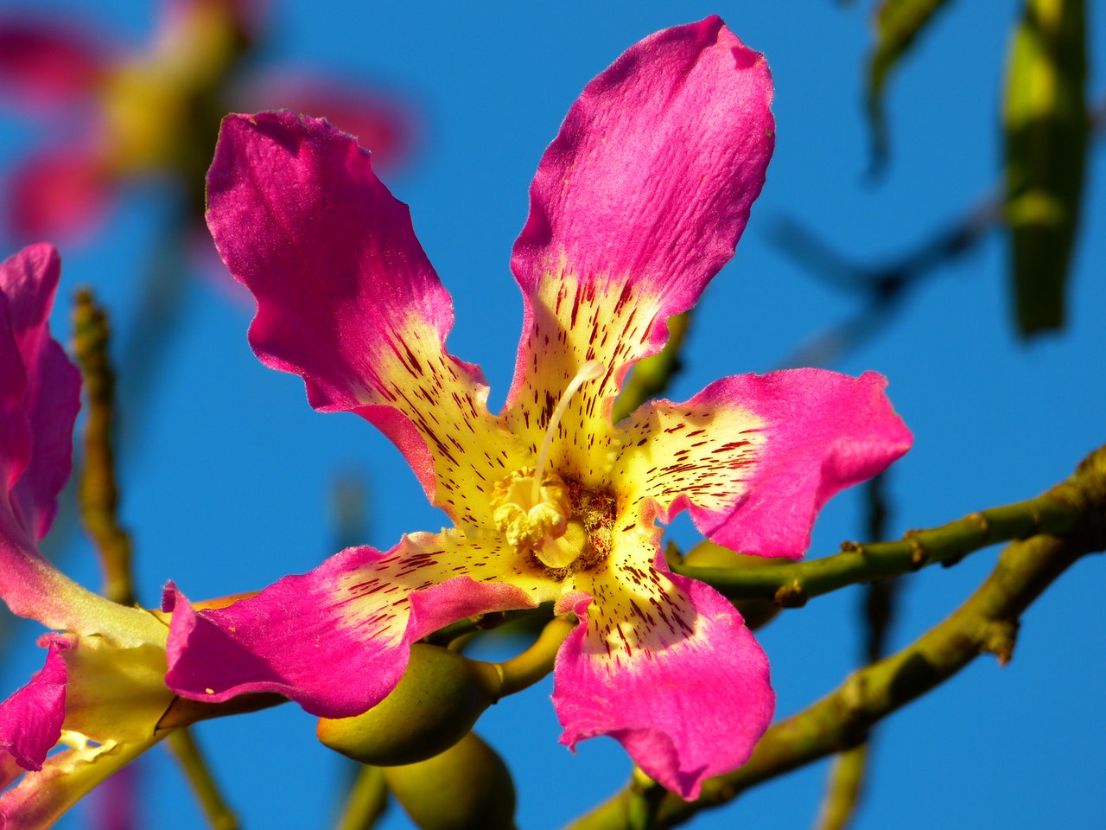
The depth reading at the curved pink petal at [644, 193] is 32.9 cm.
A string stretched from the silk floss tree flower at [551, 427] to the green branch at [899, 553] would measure 5.8 cm.
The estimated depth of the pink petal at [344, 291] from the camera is 33.1 cm.
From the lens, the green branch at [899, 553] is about 32.2 cm away.
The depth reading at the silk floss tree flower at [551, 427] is 33.4 cm.
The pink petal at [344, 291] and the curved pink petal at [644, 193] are 5.0 cm apart.
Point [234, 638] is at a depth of 29.8 cm.
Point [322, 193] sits 32.5 cm from the camera.
